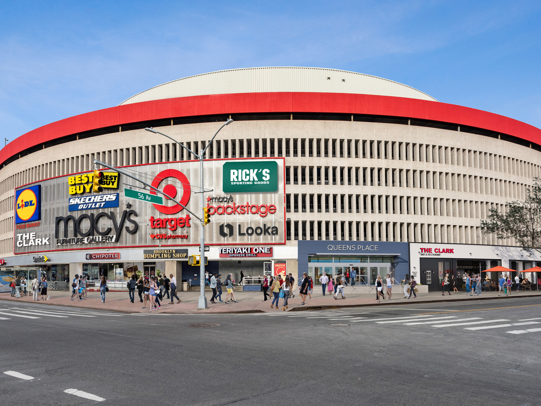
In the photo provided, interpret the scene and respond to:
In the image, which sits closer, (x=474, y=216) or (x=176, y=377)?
(x=176, y=377)

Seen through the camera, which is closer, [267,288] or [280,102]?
[267,288]

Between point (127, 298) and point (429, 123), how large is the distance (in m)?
38.0

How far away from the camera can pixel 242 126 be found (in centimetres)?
4995

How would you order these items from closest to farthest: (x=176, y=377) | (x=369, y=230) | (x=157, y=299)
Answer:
(x=176, y=377) < (x=157, y=299) < (x=369, y=230)

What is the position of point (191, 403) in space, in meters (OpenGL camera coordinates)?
(-1.21, -3.07, -7.14)

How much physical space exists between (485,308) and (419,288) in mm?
18171

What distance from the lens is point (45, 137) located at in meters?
61.2

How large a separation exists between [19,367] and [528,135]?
63931 millimetres

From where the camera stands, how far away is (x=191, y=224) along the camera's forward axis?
49716 millimetres

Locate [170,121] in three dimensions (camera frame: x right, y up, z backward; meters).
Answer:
(-11.42, 9.35, -53.26)

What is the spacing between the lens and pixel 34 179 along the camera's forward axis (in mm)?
62977

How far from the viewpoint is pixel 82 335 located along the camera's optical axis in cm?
1494

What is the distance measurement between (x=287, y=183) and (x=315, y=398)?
41819 millimetres

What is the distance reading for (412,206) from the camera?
50.6 m

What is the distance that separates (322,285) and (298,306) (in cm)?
915

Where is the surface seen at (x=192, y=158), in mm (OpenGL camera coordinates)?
(-8595, 4920, -50998)

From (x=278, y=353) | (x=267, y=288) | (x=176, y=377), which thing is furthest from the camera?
(x=267, y=288)

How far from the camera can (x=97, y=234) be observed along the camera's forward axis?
5384 cm

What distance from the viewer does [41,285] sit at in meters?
37.8

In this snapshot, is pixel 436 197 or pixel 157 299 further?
pixel 436 197

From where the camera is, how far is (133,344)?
12.7 metres

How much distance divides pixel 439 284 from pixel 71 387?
1860 inches
